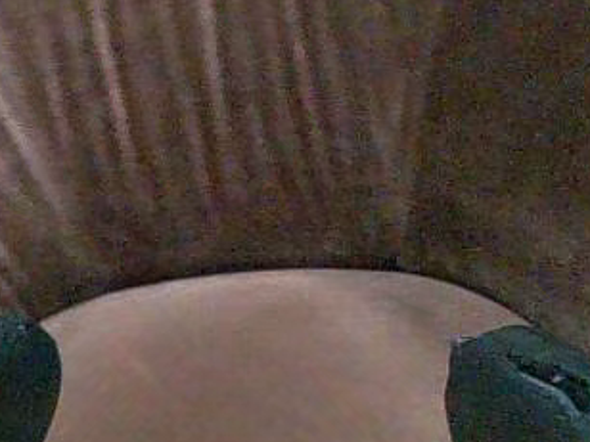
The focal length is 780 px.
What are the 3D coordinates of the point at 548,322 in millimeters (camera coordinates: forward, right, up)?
(591, 183, -75)

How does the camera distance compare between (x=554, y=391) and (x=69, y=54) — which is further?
(x=69, y=54)

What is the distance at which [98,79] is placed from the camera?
2.293 ft

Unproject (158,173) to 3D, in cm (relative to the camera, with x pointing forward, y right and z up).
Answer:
(71.3, -12.6, 4.3)

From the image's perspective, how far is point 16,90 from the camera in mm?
693

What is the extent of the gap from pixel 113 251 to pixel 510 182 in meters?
0.37

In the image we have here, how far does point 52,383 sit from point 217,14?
0.62 meters

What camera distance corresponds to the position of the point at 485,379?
9.7cm

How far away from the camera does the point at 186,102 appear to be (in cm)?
69.7

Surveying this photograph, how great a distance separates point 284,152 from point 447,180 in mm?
141

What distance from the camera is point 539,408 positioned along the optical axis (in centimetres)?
8.2

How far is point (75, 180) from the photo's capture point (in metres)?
0.71

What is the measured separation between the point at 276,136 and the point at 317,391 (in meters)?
0.24

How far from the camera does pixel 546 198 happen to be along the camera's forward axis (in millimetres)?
558

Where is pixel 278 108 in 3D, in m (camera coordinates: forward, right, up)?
(0.683, -0.016, 0.095)

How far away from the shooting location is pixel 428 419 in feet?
1.68

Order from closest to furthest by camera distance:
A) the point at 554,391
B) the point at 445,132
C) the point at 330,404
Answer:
the point at 554,391, the point at 330,404, the point at 445,132

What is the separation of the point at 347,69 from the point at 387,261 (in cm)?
17.0

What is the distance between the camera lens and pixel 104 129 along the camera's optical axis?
2.312ft

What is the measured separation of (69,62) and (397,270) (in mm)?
347

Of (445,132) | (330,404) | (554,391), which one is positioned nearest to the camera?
(554,391)

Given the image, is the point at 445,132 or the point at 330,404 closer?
the point at 330,404
